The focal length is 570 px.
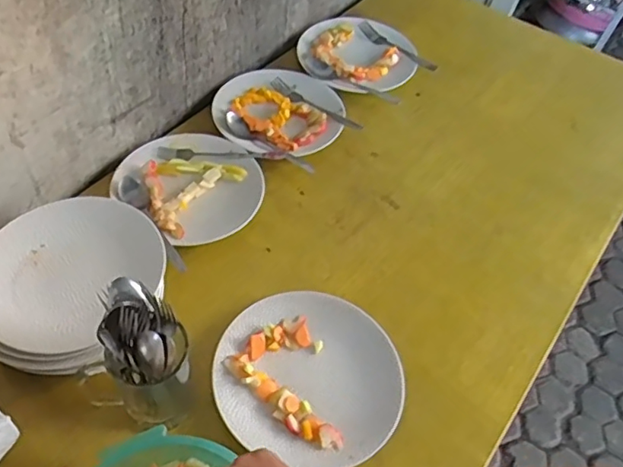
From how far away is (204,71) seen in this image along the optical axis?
87.3 centimetres

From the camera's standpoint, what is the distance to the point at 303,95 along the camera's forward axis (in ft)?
3.054

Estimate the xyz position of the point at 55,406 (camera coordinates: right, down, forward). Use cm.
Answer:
(-28.1, 19.0, 60.5)

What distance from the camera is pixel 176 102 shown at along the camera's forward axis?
859 millimetres

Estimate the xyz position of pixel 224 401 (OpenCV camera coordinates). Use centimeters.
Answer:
(-9.0, 17.5, 58.7)

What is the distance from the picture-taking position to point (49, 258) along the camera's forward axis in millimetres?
627

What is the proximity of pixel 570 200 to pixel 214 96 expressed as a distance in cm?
55.8

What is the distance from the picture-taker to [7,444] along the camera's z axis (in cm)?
46.5

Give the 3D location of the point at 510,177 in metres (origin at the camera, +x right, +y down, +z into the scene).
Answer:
(0.297, -0.084, 0.878)

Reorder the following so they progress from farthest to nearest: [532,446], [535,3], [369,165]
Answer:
1. [535,3]
2. [532,446]
3. [369,165]

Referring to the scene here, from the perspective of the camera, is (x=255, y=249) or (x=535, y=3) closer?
(x=255, y=249)

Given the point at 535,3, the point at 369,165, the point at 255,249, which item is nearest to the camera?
the point at 255,249

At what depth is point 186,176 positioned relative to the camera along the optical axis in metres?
0.783

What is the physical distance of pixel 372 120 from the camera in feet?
2.983

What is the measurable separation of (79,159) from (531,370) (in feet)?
2.060

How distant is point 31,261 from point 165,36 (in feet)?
1.132

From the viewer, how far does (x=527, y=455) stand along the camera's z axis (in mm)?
1441

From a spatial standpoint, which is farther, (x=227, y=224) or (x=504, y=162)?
(x=504, y=162)

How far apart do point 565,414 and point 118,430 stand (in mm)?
1297

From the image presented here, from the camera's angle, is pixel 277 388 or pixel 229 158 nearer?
pixel 277 388

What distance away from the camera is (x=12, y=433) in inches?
18.36

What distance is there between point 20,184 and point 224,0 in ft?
1.270

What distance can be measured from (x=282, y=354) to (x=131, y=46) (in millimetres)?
430
